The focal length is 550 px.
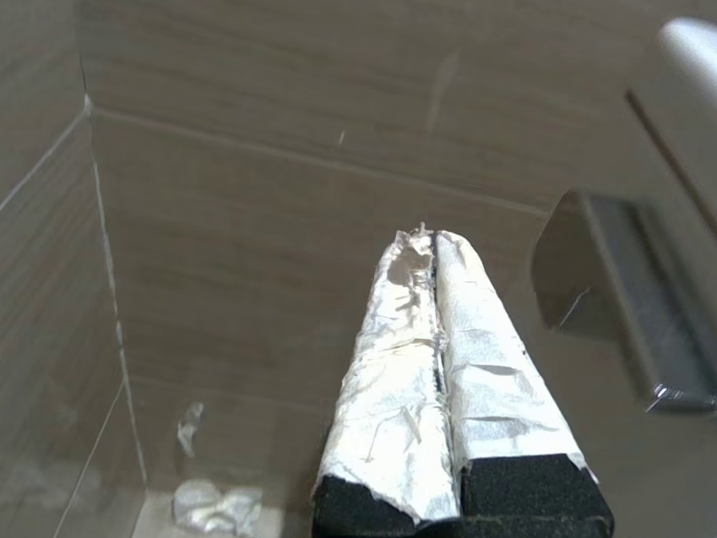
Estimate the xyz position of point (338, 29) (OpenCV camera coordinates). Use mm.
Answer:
(-12, -147, 338)

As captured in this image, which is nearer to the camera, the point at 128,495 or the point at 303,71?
the point at 303,71

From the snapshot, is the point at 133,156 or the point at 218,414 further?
the point at 218,414

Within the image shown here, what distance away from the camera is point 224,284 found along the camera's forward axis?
0.49 m

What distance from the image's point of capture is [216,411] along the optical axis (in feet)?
2.07

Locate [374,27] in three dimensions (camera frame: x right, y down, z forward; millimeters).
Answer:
(10, -148, 337)

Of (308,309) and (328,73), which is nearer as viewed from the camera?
(328,73)

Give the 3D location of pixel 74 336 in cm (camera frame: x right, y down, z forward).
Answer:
(-22.5, 5.4, 43.8)

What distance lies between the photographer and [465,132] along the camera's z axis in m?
0.39

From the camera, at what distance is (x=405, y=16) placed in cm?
33.2

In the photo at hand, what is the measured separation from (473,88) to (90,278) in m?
0.33

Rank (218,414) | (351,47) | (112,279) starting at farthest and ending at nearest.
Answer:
(218,414) > (112,279) > (351,47)

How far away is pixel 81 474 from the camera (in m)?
0.52

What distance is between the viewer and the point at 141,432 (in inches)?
25.82

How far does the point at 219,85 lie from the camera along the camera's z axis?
0.36m

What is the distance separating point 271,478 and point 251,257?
0.40 metres

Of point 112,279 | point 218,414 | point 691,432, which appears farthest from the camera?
point 218,414

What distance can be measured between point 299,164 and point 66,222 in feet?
0.54

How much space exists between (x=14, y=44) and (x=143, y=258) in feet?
0.71

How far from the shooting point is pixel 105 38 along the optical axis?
13.33 inches

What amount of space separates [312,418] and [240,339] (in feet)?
0.51

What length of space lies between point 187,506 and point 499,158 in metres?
0.64

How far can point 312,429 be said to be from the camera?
25.71 inches
